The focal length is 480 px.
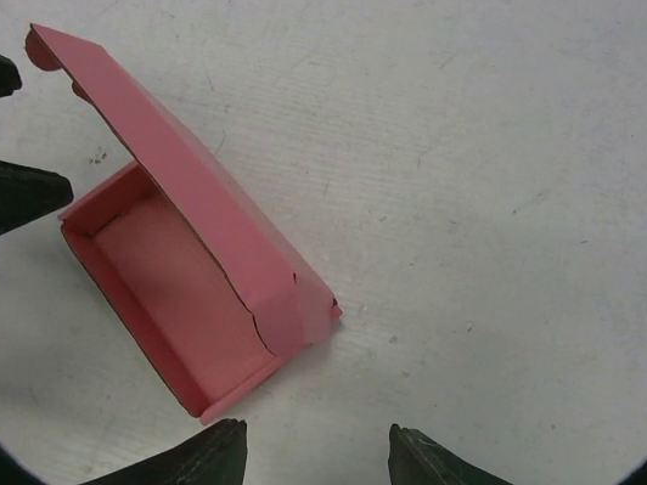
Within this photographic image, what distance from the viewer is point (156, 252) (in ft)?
0.83

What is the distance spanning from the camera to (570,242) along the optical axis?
0.24m

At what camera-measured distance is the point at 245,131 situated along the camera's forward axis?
273 millimetres

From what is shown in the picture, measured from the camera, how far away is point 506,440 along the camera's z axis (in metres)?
0.22

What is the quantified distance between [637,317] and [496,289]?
0.223ft

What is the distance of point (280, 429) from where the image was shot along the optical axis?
0.738 feet

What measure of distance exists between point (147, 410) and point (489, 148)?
223 millimetres

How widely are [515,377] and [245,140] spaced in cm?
18.7

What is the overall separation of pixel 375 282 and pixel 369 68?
127 millimetres

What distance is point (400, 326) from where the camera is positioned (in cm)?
23.6

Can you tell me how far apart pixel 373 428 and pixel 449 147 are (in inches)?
5.97

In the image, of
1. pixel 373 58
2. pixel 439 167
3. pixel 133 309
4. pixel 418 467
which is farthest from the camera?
pixel 373 58

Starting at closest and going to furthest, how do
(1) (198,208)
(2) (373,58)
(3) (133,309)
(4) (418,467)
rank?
(4) (418,467)
(1) (198,208)
(3) (133,309)
(2) (373,58)

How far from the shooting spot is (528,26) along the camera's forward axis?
28.4cm

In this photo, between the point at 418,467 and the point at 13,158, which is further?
the point at 13,158

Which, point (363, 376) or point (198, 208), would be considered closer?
point (198, 208)

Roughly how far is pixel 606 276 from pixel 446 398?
0.10 m

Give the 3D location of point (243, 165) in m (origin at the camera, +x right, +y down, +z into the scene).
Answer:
(-0.044, -0.042, 0.266)

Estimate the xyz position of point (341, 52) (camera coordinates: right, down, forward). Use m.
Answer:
(0.010, -0.112, 0.285)

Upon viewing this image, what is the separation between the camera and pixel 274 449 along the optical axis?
22.2 centimetres

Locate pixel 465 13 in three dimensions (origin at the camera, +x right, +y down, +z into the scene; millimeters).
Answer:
(85, -137, 288)

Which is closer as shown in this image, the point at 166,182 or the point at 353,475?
the point at 166,182

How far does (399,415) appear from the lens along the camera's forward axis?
22.4 centimetres
